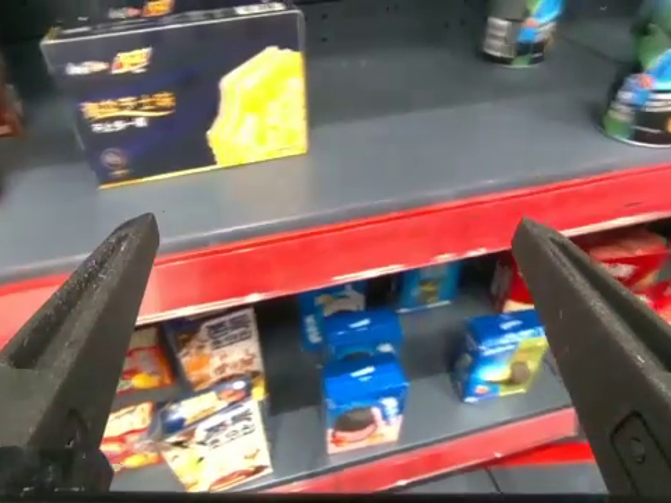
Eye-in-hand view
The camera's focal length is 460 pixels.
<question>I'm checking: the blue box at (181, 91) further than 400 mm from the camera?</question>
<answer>No.</answer>
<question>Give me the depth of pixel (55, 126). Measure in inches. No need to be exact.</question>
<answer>15 in.</answer>
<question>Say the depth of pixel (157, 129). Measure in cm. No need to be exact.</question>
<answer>29 cm.</answer>
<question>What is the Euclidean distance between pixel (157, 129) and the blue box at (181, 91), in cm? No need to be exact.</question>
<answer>3 cm.</answer>
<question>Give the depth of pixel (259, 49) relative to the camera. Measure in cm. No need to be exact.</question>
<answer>28 cm.</answer>
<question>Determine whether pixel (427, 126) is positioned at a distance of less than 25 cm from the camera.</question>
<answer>No.</answer>
